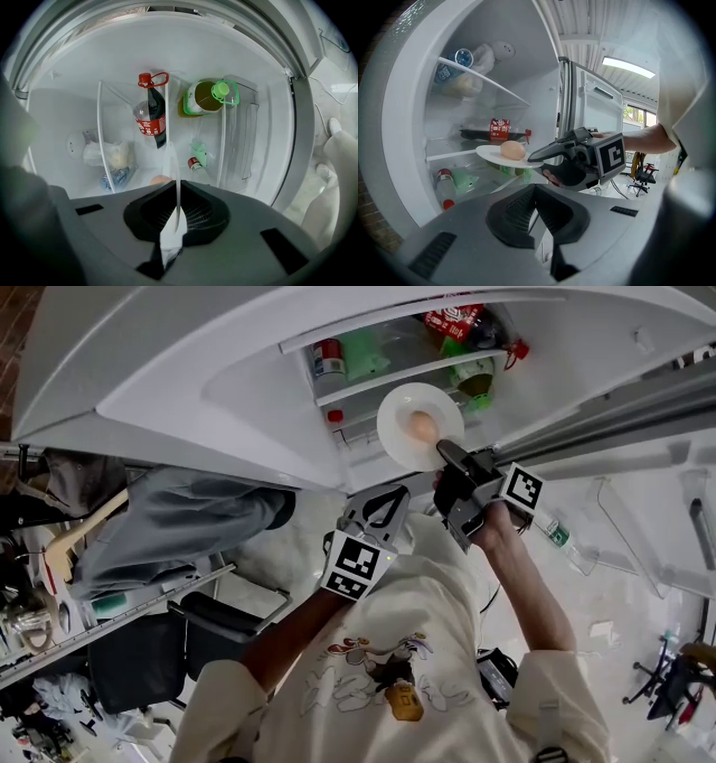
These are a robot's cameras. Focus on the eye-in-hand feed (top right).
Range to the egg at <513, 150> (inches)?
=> The egg at <513, 150> sits about 6.7 inches away.
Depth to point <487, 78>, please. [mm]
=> Roughly 175 millimetres.
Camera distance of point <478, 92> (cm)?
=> Looks like 26.4 centimetres.
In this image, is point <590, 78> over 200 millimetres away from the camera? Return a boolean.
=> true
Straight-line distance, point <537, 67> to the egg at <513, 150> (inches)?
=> ~18.1 inches
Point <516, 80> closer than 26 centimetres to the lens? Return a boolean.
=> false
